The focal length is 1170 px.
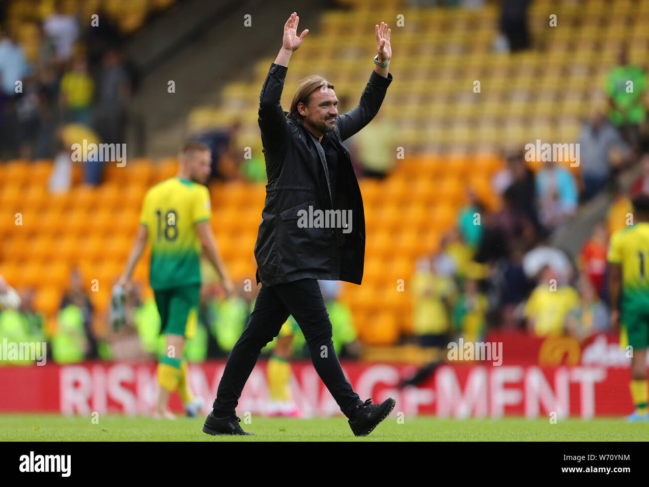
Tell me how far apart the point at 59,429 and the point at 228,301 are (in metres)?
6.54

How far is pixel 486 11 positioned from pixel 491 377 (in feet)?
29.8

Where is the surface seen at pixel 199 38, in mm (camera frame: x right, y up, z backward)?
(-2313, 3791, -21704)

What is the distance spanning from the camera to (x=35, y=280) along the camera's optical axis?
1869 cm

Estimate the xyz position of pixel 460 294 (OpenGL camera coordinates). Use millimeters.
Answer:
(1706, -640, -14632)

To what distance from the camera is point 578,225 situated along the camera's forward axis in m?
15.2

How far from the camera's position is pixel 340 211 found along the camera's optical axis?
22.8 ft

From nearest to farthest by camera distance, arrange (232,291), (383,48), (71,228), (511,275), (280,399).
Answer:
1. (383,48)
2. (232,291)
3. (280,399)
4. (511,275)
5. (71,228)

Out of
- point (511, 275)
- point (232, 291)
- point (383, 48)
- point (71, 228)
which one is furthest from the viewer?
point (71, 228)

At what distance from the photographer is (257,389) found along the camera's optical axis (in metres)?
13.5

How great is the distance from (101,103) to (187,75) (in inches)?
94.0

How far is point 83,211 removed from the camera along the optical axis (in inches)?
768

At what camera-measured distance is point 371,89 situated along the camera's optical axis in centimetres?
738

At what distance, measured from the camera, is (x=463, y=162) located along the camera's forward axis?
1750 cm

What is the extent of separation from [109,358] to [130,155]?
563 centimetres

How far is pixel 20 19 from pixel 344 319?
12080 mm

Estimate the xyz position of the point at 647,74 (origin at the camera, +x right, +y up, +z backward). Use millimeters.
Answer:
(4684, 2449, -16983)

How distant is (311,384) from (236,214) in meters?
5.28

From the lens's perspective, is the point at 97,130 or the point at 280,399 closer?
the point at 280,399

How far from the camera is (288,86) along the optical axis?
20.0 meters

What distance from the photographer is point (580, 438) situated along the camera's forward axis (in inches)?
281

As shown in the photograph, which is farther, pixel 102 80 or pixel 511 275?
pixel 102 80
